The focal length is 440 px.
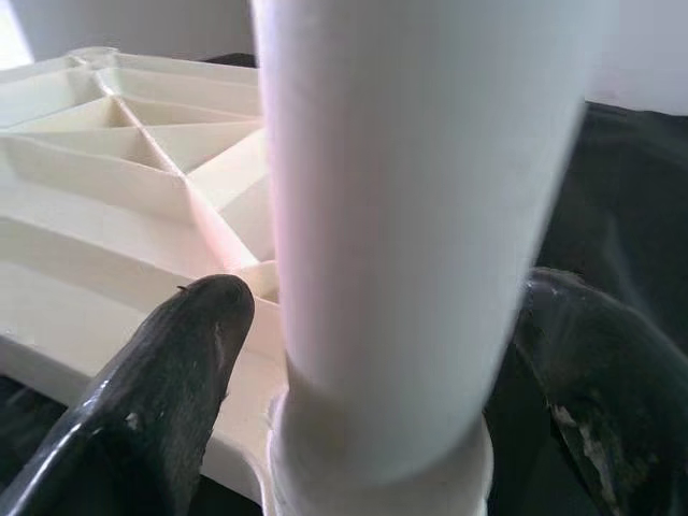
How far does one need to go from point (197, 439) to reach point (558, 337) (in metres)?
0.062

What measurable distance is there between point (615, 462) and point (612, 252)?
0.762 ft

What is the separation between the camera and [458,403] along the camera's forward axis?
6.7cm

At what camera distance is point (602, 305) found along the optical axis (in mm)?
68

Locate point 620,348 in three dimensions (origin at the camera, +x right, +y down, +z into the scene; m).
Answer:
(0.041, 0.014, 0.064)

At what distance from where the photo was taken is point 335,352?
0.062 metres

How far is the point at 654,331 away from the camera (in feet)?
0.211

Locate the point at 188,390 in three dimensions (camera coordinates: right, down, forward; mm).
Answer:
(-24, 21, 67)

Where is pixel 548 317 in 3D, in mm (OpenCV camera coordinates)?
(35, 11, 75)

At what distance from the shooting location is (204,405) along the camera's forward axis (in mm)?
71

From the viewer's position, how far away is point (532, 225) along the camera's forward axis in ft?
0.187

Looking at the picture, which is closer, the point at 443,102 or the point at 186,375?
the point at 443,102

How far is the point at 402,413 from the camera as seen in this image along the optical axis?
0.215 ft

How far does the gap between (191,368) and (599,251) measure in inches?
10.22

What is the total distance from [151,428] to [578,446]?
65 millimetres

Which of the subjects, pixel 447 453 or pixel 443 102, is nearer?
pixel 443 102

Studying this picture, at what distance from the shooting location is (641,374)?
60 mm

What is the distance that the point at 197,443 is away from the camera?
70mm

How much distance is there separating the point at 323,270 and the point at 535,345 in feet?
0.145

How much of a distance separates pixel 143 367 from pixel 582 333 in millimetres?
67
